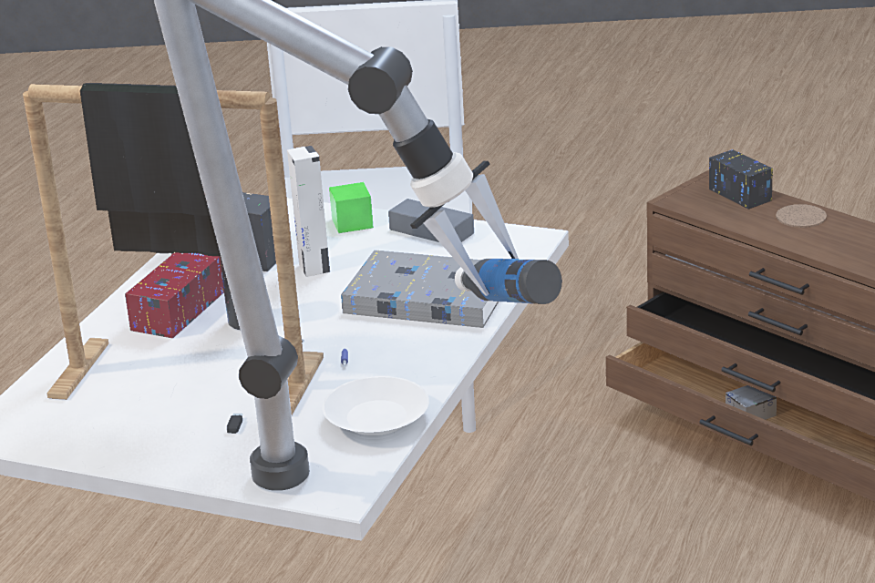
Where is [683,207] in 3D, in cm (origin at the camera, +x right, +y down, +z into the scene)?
(51.6, -17.7, 397.8)

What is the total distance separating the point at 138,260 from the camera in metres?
4.974

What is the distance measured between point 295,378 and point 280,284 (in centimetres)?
14.8

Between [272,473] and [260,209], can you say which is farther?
[260,209]

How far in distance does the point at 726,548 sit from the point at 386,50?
185.2 cm

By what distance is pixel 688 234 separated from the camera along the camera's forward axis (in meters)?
3.939

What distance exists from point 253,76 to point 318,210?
3.258 m

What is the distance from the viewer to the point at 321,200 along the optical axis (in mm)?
2918

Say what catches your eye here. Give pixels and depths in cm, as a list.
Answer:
- book [414, 291]: 283.6 cm
- block [351, 207]: 308.2 cm

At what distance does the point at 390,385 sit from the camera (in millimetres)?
2625

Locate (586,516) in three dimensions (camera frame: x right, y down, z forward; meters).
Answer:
(0.301, 0.456, 3.827)

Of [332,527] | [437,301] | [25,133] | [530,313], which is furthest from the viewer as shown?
[25,133]

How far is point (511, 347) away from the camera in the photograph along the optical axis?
4454 mm

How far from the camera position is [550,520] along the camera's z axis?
382.3cm

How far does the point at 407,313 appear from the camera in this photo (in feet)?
9.248

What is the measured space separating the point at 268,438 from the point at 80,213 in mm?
2969

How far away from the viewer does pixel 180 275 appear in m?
2.855

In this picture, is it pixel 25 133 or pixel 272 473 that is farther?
pixel 25 133
